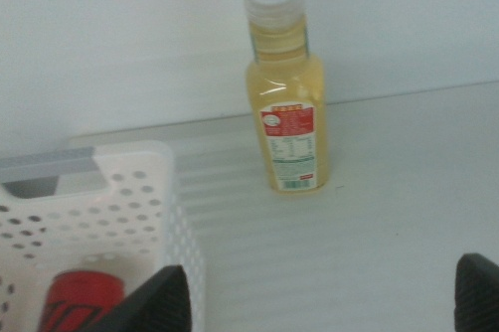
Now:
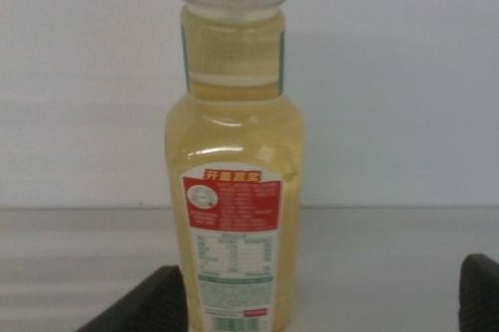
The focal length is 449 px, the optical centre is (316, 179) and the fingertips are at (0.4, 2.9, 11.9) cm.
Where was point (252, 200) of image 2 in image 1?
[298, 119]
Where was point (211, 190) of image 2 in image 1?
[276, 116]
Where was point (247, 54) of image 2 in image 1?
[286, 38]
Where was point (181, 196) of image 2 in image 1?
[260, 121]
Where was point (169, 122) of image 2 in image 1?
[247, 78]
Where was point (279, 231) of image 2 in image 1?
[315, 132]
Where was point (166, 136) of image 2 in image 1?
[247, 87]
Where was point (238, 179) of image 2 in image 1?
[289, 109]
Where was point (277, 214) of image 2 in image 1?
[313, 124]
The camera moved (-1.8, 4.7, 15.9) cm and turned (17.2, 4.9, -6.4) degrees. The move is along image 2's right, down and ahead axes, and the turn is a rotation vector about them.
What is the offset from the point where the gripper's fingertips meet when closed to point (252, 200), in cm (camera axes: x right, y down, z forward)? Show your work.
Match in image 1: (298, 119)
Lens distortion: small
Corrected for the turn = (298, 119) rotated by (-17.2, -4.9, 6.4) degrees = (258, 251)
Shift in y = 251 − 200 = 51 px
Pixels from centre = 251 − 179 = 72 px
Depth = (focal length × move down − pixels from centre × move ahead) ÷ shift = (449 × 4.7 − 72 × 15.9) ÷ 51 = (2110.3 − 1144.8) ÷ 51 = 965.5 ÷ 51 = 18.9 cm
Right of the camera = (x − centre x) × depth ÷ focal length = (252 − 316) × 18.9 ÷ 449 = -2.7 cm
Down from the camera = (y − centre y) × depth ÷ focal length = (200 − 179) × 18.9 ÷ 449 = 0.9 cm
From the fingertips = (right, down, depth) − fingertips = (-2.7, 0.9, 18.9) − (0.4, 2.9, 11.9) = (-3.1, -2.0, 7.0) cm
Would the fingertips close on that exact spot? no
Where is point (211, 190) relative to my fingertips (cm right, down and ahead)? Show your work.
Match in image 1: (276, 116)
Lens distortion: small
Corrected for the turn = (276, 116) rotated by (-17.2, -4.9, 6.4) degrees = (236, 245)
Shift in y = 245 − 190 = 55 px
Pixels from centre = 245 − 179 = 66 px
Depth = (focal length × move down − pixels from centre × move ahead) ÷ shift = (449 × 4.7 − 66 × 15.9) ÷ 55 = (2110.3 − 1049.4) ÷ 55 = 1060.9 ÷ 55 = 19.3 cm
Right of the camera = (x − centre x) × depth ÷ focal length = (211 − 316) × 19.3 ÷ 449 = -4.5 cm
Down from the camera = (y − centre y) × depth ÷ focal length = (190 − 179) × 19.3 ÷ 449 = 0.5 cm
From the fingertips = (right, down, depth) − fingertips = (-4.5, 0.5, 19.3) − (0.4, 2.9, 11.9) = (-4.9, -2.4, 7.4) cm
Would the fingertips close on that exact spot? no
